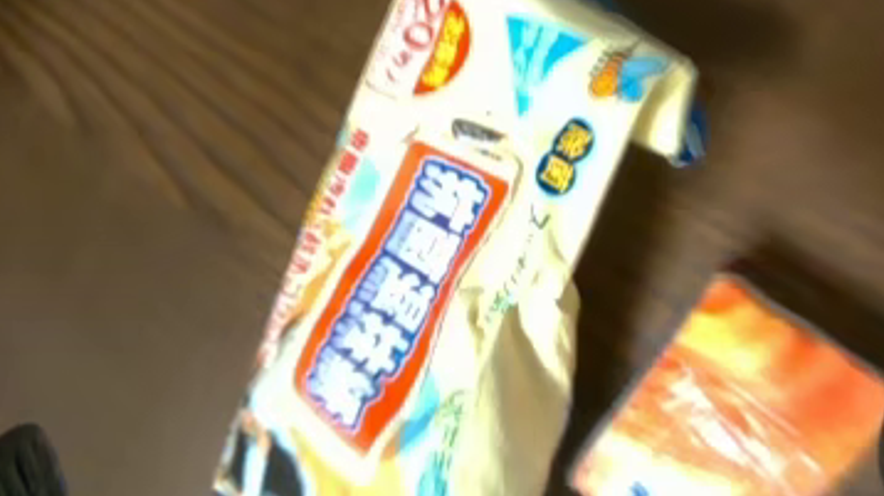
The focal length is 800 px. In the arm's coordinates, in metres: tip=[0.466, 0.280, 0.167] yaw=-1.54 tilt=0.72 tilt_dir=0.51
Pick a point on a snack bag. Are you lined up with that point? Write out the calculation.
Snack bag: pixel (396, 430)
Going straight down, the gripper lands at: (635, 394)
Gap right in the picture ≈ -0.058 m
Gap up in the picture ≈ -0.009 m
Picture right, in the arm's axes = (cos(yaw), sin(yaw)) = (cos(-1.54), sin(-1.54)) = (0.031, -1.000)
Picture up, in the arm's axes = (-sin(yaw), cos(yaw)) = (1.000, 0.031)
Move = gap right × picture right + gap up × picture up = -0.058 × (0.031, -1.000) + (-0.009) × (1.000, 0.031) = (-0.011, 0.058) m
Goal = tip + move = (0.466, 0.280) + (-0.011, 0.058) = (0.455, 0.338) m
Length of the move = √((-0.011)² + 0.058²) = 0.059 m
Lined up (within 0.02 m)? 0.059 ≥ 0.02, so no
